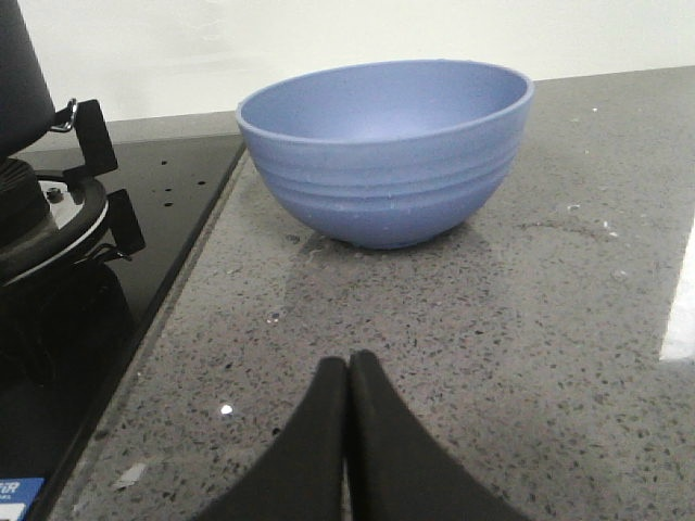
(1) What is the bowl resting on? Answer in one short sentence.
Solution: The bowl is on a speckled countertop.
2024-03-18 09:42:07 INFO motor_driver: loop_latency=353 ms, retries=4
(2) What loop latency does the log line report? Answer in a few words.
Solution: 353 ms
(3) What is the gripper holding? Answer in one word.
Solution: Nothing
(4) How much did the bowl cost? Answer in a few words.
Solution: Can't tell from the photo.
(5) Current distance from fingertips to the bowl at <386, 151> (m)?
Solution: I'd put it at 0.121 metres.
